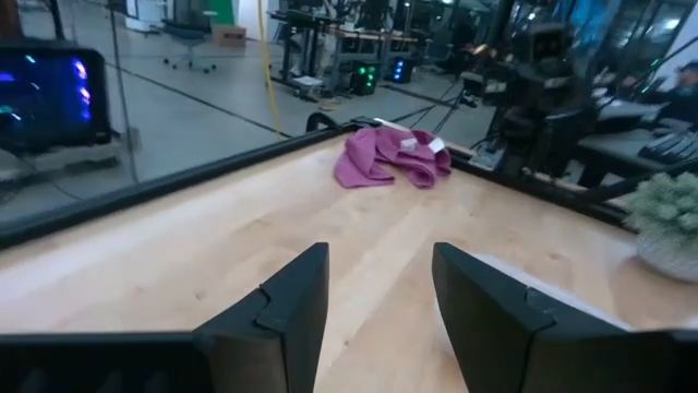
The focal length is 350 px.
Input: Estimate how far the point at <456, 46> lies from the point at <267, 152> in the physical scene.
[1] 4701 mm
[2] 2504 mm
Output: 1
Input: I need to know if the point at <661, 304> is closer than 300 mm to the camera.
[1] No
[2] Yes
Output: 1
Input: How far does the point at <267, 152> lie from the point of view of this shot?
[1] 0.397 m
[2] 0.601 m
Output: 2
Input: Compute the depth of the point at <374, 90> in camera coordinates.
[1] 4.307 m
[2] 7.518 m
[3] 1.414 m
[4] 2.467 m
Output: 1
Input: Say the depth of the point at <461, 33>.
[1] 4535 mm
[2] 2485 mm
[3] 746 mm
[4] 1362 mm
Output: 1
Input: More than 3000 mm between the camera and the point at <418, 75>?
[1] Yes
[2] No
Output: 1
